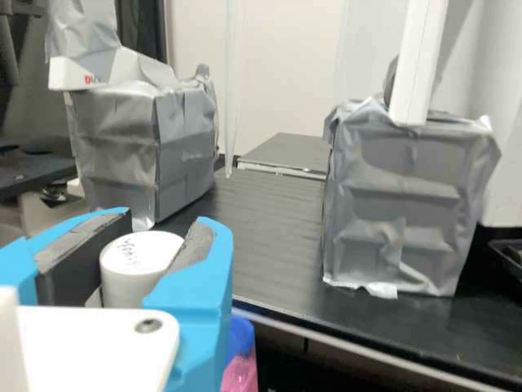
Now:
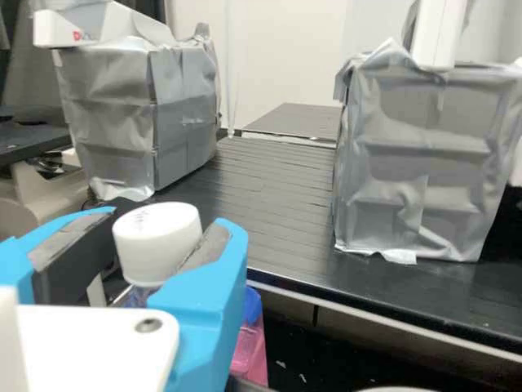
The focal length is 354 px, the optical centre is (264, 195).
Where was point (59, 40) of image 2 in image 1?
[72, 84]
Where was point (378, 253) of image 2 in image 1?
[362, 287]
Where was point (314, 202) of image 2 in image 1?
[305, 235]
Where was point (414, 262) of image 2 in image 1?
[395, 296]
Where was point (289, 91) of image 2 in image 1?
[284, 119]
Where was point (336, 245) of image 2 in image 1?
[324, 278]
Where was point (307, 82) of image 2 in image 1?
[301, 111]
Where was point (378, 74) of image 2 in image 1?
[359, 128]
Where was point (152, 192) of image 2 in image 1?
[152, 223]
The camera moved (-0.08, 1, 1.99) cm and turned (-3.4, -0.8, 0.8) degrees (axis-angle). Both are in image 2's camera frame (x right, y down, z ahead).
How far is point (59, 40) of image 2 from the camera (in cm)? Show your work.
Same point in image 1: (72, 84)
Lens distortion: small
Corrected for the turn = (72, 84) rotated by (3.4, 0.8, -0.8) degrees = (73, 64)
Disparity in y = 64 - 40 = 24 px
Pixels from centre = 64 - 195 = -131 px
Depth = (focal length * move down - pixels from centre * move ahead) / disparity = (354 * 1 - (-131) * 1.99) / 24 = (354 - (-260.69)) / 24 = 614.69 / 24 = 25.6 cm
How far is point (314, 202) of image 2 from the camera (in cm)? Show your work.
Same point in image 1: (305, 235)
Lens distortion: small
Corrected for the turn = (305, 235) rotated by (3.4, 0.8, -0.8) degrees = (310, 213)
Disparity in y = 213 - 202 = 11 px
Pixels from centre = 213 - 195 = 18 px
Depth = (focal length * move down - pixels from centre * move ahead) / disparity = (354 * 1 - 18 * 1.99) / 11 = (354 - 35.82) / 11 = 318.18 / 11 = 28.9 cm
